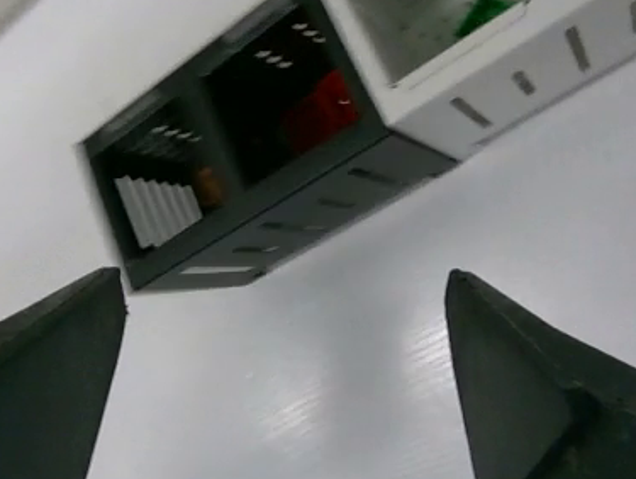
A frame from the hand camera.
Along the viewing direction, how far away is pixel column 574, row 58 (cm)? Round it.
roughly 35 centimeters
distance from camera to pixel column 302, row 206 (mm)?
roughly 379 millimeters
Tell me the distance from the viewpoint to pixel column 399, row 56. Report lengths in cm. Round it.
roughly 39 centimeters
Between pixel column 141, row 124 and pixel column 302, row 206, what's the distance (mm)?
roughly 116 millimeters
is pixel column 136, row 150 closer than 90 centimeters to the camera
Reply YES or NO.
YES
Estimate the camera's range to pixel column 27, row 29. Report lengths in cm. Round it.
roughly 65 centimeters
